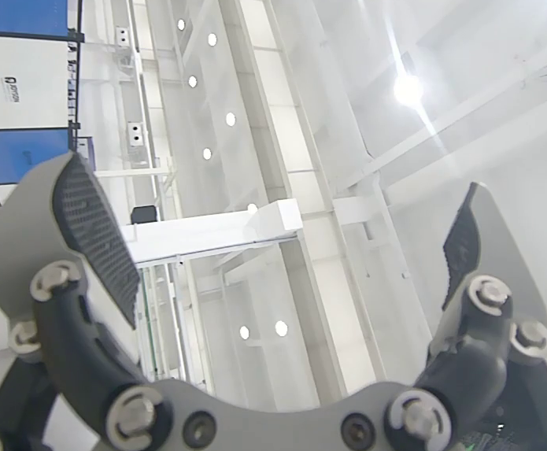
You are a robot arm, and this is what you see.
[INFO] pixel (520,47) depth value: 3.31 m
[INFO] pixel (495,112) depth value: 3.68 m
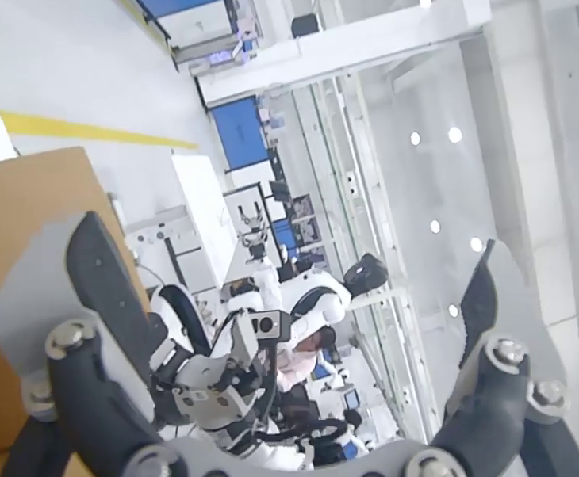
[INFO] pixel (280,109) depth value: 6.91 m
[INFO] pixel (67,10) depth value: 2.42 m
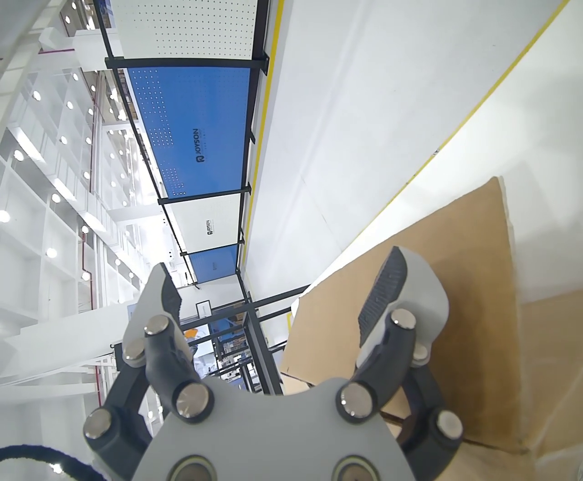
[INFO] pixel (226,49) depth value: 1.48 m
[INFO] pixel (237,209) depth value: 2.99 m
